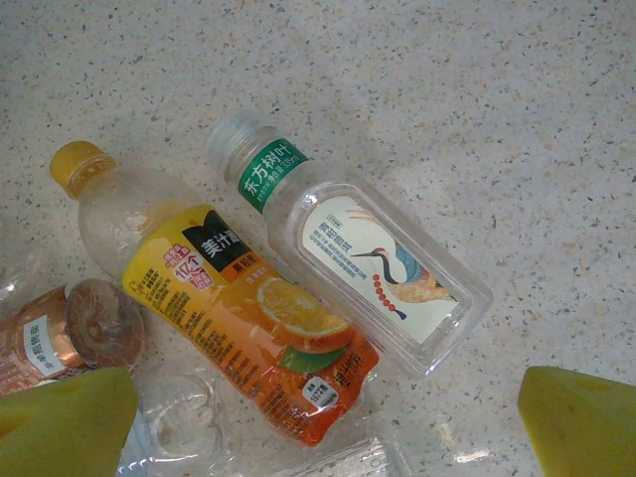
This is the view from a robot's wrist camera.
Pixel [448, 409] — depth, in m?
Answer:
0.225 m.
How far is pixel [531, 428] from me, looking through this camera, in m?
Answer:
0.090 m.
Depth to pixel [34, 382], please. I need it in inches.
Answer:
7.3 in.
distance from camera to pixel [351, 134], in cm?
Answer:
24.5 cm.
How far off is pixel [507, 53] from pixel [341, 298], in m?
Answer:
0.191 m.
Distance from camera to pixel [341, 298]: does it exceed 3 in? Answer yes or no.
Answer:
Yes.
